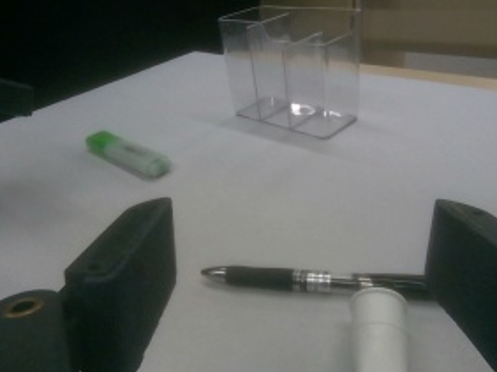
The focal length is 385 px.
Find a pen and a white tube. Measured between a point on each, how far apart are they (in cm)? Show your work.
Pen: pixel (290, 277), depth ≈ 21.4 cm
White tube: pixel (380, 350), depth ≈ 15.4 cm
Offset in the image plane ≈ 3.6 cm
Depth offset = 21.4 - 15.4 = 6.0 cm
Total distance = sqrt(offset in the image plane^2 + depth offset^2) = sqrt(3.6^2 + 6.0^2) = 7.0 cm
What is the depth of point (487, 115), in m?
0.364
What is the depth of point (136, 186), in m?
0.328
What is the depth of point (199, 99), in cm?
48.3
